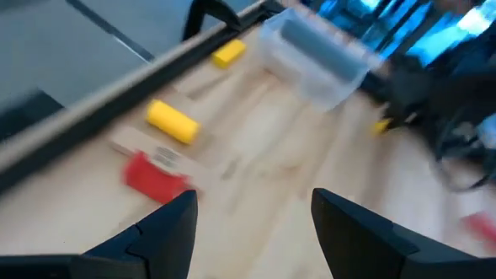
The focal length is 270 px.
Prompt: If a torch held at the camera lights two identical objects, which ends up lit more strongly, the yellow block at (x=229, y=53) or the red block at (x=160, y=185)?
Response: the red block

Prompt: Reading the photo as a north-up map, which of the yellow block at (x=229, y=53) or the red block at (x=160, y=185) would you reach first when walking in from its southern edge?
Response: the red block

Prompt: If the picture were mirrored top-to-bottom, would the red block at (x=160, y=185) then sit nearer the top edge than the yellow block at (x=229, y=53)?
Response: yes

Prompt: Someone sharing the camera's viewpoint is told to glance toward the yellow cylinder at (x=165, y=118). With 12 o'clock straight ahead, should they glance nearer 9 o'clock or 3 o'clock?
Response: 9 o'clock

